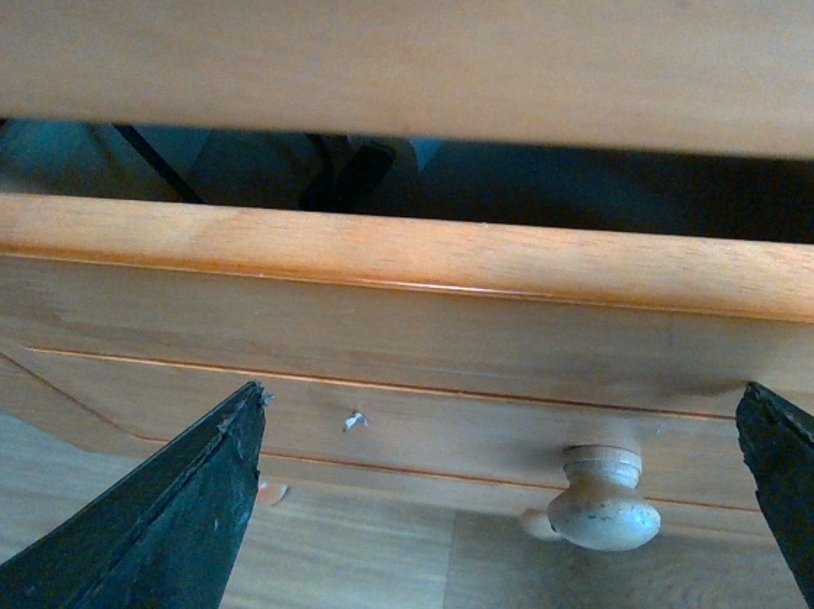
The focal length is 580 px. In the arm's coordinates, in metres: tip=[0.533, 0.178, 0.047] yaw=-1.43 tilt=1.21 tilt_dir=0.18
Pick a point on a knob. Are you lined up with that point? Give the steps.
Knob: at (602, 497)
Where the gripper would land if lowered vertically: (487, 395)
Error right in the image ≈ 0.022 m
Error up in the image ≈ -0.009 m
Image right, in the arm's axes = (cos(yaw), sin(yaw)) = (cos(-1.43), sin(-1.43)) = (0.140, -0.990)
Image up, in the arm's axes = (-sin(yaw), cos(yaw)) = (0.990, 0.140)
Move = error right × image right + error up × image up = 0.022 × (0.140, -0.990) + (-0.009) × (0.990, 0.140) = (-0.006, -0.023) m
Goal = tip + move = (0.533, 0.178) + (-0.006, -0.023) = (0.527, 0.155) m
Length of the move = √((-0.006)² + (-0.023)²) = 0.024 m
Lined up (within 0.02 m)? 0.024 ≥ 0.02, so no
